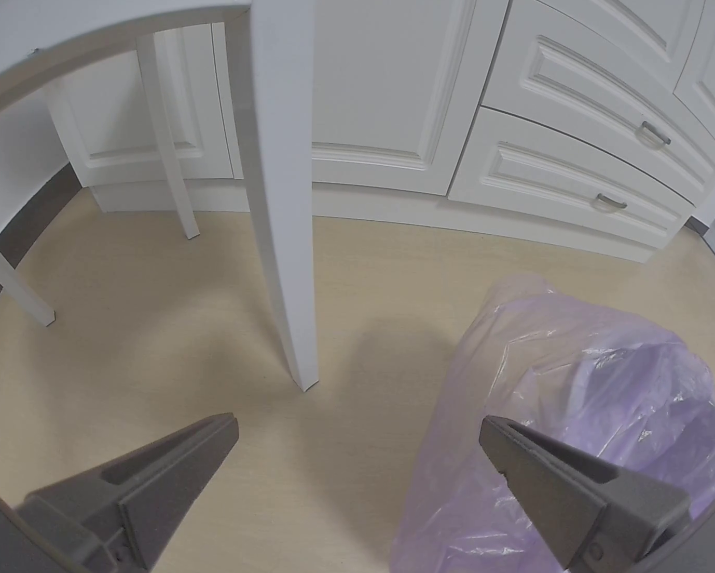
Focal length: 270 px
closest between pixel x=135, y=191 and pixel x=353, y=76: pixel x=353, y=76
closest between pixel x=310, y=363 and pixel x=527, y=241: pixel x=310, y=363
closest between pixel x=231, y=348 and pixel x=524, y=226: pixel x=231, y=348
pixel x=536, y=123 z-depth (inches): 14.1
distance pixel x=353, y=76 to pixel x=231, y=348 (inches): 16.6
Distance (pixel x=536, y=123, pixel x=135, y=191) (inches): 31.2
